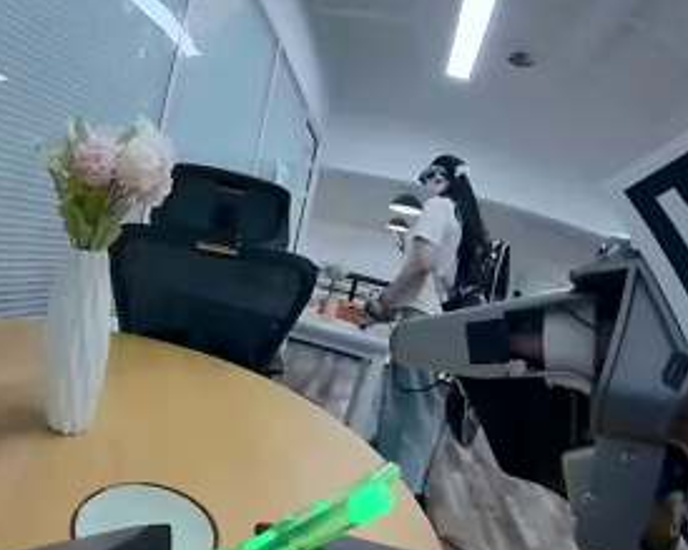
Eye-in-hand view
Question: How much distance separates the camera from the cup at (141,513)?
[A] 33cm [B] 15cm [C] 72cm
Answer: B

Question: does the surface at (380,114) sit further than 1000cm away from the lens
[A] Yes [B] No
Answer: B

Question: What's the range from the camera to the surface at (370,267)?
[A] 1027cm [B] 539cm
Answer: B

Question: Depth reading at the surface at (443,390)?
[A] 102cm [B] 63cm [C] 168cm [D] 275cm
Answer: C

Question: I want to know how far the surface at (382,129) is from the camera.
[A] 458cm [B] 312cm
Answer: A

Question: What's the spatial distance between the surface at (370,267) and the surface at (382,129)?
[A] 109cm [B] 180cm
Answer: B

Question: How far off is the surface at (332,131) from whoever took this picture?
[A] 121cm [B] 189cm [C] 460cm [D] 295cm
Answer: C

